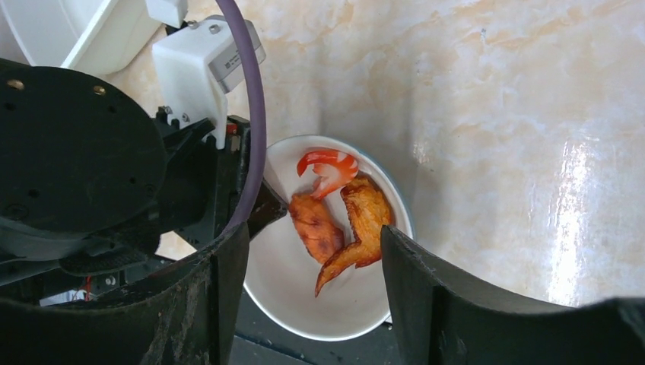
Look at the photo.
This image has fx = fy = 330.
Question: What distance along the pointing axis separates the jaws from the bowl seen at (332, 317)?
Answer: Looks like 0.8 centimetres.

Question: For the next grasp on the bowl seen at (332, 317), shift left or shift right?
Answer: Right, no doubt.

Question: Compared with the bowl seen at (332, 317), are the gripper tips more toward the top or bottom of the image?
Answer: The gripper tips are nearer the top of the image than the bowl seen at (332, 317).

